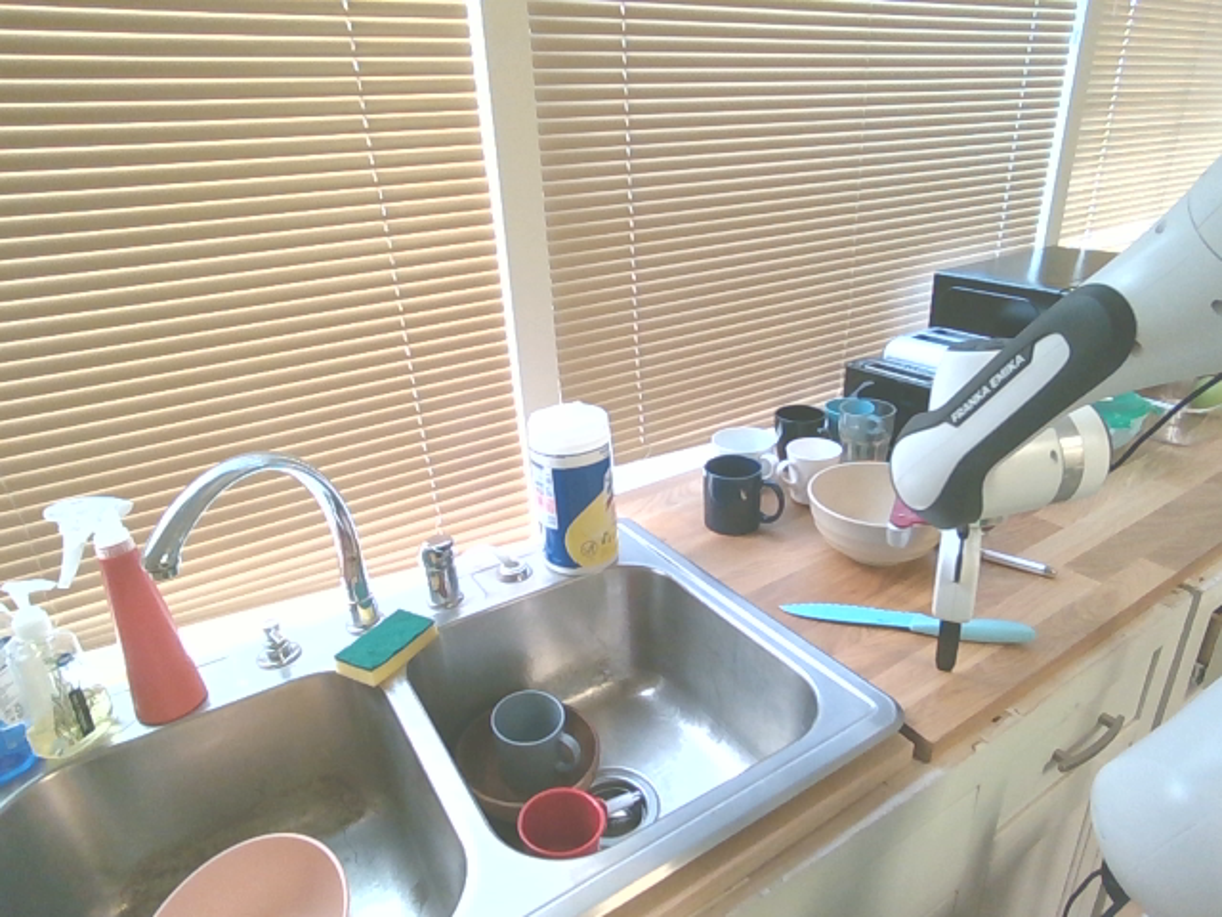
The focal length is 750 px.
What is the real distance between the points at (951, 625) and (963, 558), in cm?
10.3
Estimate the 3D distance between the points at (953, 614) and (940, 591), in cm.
2.6
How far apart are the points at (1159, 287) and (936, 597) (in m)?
0.360
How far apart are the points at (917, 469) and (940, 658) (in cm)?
29.1
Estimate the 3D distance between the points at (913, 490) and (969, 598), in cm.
15.9
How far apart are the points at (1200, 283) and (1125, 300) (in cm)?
3.8
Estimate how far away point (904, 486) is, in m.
0.634
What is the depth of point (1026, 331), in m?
0.515
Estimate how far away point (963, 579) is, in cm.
70.4
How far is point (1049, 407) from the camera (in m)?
0.504
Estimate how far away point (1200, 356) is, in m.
0.449
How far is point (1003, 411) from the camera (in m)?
0.537
